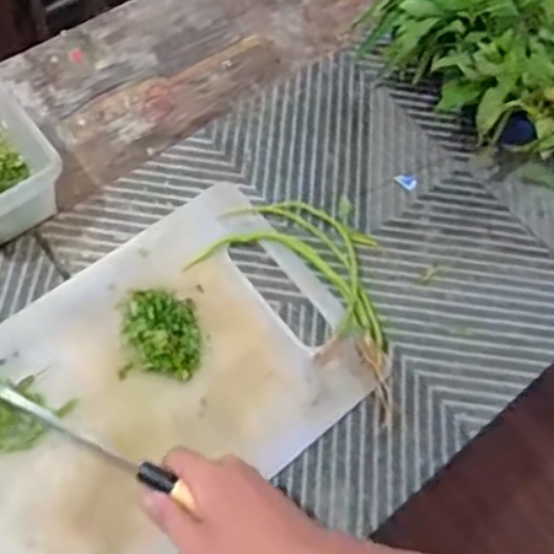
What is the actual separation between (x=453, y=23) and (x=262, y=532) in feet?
1.589

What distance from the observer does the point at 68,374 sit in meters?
0.654

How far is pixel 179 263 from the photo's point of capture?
71.1 centimetres

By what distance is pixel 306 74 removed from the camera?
0.820 m

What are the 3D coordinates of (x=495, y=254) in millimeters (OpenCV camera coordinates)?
(218, -24, 756)

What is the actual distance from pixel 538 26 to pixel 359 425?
0.412 metres

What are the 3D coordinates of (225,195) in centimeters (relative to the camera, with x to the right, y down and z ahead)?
(-5.1, -8.1, 73.3)

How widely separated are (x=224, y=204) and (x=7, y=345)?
237 mm

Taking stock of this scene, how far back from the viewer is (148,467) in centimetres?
56.8

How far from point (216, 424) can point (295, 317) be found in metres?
0.122

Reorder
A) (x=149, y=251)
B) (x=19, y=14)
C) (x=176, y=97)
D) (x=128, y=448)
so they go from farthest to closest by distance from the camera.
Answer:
(x=19, y=14)
(x=176, y=97)
(x=149, y=251)
(x=128, y=448)

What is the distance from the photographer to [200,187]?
0.737 meters

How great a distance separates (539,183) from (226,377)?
15.46 inches

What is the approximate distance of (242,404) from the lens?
2.178ft

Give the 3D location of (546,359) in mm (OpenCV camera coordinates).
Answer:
(251, 74, 721)

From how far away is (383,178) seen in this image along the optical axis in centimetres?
77.5

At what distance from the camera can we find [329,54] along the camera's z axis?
83.7 cm

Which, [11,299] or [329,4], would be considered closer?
[11,299]

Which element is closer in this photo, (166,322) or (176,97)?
(166,322)

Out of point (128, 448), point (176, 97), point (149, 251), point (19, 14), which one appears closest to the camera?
point (128, 448)

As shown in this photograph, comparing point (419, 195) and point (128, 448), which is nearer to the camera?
point (128, 448)

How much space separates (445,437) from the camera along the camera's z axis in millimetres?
683

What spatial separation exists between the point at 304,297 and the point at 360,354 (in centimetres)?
7.6
